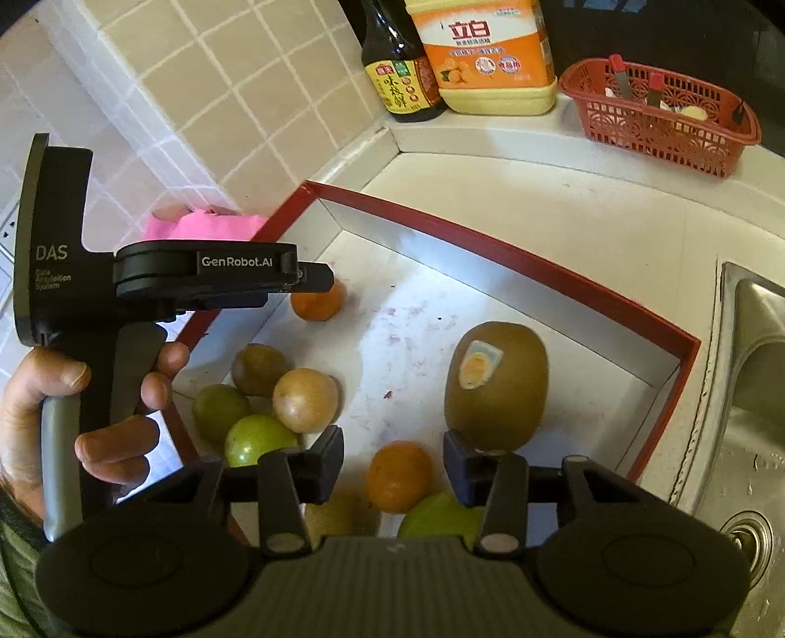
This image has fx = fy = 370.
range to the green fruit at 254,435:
21.8cm
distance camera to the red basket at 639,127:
23.2cm
